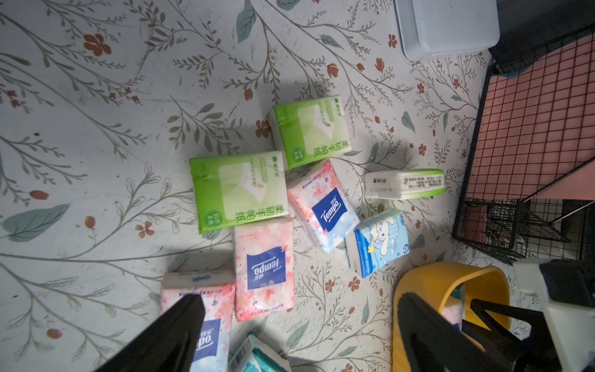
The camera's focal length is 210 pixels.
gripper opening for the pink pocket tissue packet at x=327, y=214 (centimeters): 5
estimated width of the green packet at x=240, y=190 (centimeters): 7
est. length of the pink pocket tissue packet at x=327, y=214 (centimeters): 7
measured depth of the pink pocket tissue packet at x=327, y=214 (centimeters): 20
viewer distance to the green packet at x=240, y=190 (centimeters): 16
